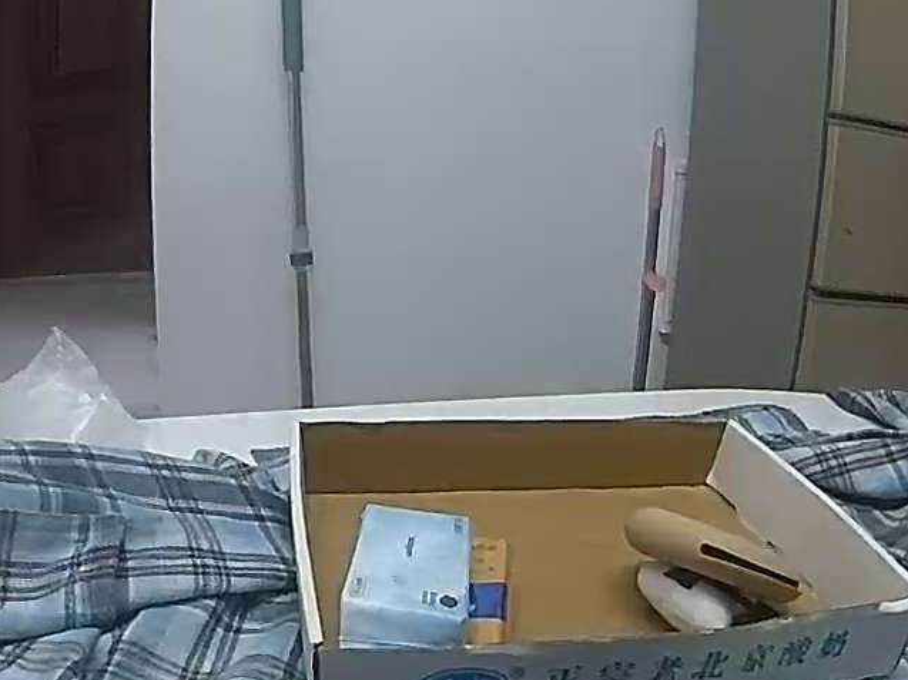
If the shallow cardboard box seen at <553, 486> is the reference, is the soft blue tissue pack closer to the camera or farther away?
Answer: closer
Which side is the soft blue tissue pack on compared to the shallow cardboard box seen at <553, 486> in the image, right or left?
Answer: left
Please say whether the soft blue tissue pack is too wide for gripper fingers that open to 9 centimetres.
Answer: no
